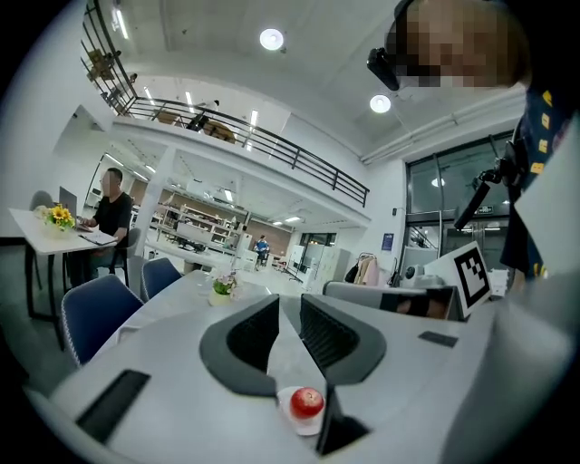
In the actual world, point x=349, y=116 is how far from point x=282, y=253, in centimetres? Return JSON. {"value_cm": 422.4}
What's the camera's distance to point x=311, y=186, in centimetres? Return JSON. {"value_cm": 234.9}
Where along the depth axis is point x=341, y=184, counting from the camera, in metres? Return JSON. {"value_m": 2.745}
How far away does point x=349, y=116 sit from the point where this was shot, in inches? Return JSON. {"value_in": 89.0}
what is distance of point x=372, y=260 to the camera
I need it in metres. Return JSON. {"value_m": 2.382}
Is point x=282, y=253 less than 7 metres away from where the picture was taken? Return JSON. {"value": true}
